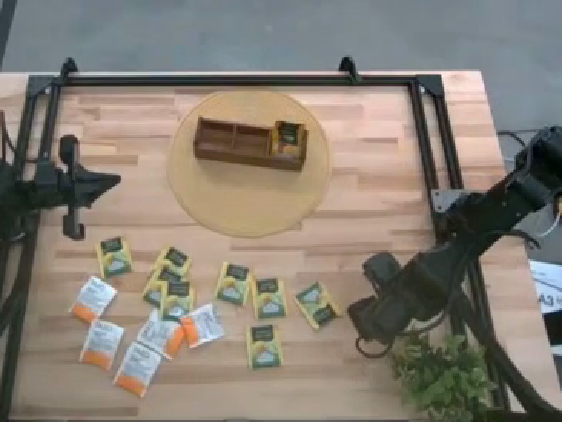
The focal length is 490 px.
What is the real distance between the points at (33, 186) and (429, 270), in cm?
65.3
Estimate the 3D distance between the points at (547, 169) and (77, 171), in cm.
73.0
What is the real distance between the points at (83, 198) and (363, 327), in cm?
53.6
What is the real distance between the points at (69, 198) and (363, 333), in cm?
55.9
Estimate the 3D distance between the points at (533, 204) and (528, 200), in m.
0.008
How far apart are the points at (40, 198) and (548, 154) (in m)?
0.782
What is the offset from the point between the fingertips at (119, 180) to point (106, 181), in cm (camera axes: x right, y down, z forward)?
-2.0, 0.2, -0.8
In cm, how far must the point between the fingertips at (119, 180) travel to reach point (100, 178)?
3.2
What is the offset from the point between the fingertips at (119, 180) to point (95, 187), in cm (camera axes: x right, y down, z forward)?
-3.7, 1.2, -1.5
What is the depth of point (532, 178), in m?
0.653
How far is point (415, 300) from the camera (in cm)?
74.5
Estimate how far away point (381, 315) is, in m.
0.753
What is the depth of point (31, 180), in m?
0.855
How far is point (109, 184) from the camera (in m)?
0.857
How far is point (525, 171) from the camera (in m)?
0.660
